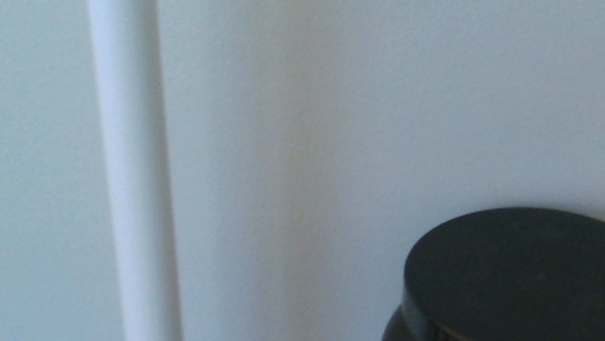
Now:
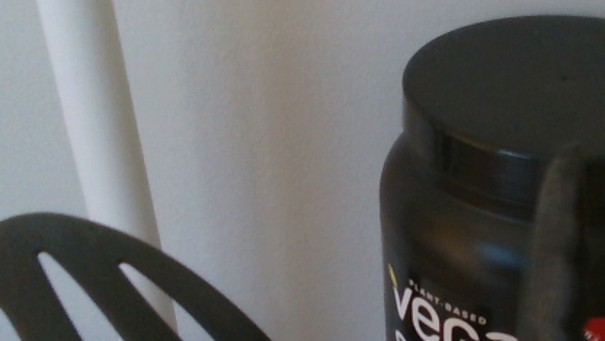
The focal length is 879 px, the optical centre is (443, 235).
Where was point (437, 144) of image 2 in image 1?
[429, 333]
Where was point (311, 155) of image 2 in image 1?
[316, 311]
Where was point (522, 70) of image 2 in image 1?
[501, 265]
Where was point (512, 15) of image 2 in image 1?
[494, 205]
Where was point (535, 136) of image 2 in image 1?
[510, 332]
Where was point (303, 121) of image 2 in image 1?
[310, 284]
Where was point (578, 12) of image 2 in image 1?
[549, 204]
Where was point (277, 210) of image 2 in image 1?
out of view
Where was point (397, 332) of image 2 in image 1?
out of view
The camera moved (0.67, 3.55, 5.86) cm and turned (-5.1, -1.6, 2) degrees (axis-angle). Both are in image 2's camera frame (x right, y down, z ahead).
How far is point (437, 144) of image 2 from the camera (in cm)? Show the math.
In image 1: (429, 333)
Lens distortion: small
With the camera's turn undone = (429, 333) rotated by (5.1, 1.6, -2) degrees = (456, 254)
Parallax in y = 254 − 144 = 110 px
Pixels from centre = 254 − 235 = 19 px
Depth = (focal length × move down − pixels from centre × move ahead) / parallax = (879 × 3.55 − 19 × 5.86) / 110 = (3120.45 − 111.34) / 110 = 3009.11 / 110 = 27.4 cm
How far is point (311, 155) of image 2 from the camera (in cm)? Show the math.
In image 1: (316, 311)
Lens distortion: small
With the camera's turn undone = (316, 311) rotated by (5.1, 1.6, -2) degrees = (343, 236)
Parallax in y = 236 − 155 = 81 px
Pixels from centre = 236 − 235 = 1 px
Depth = (focal length × move down − pixels from centre × move ahead) / parallax = (879 × 3.55 − 1 × 5.86) / 81 = (3120.45 − 5.86) / 81 = 3114.59 / 81 = 38.5 cm
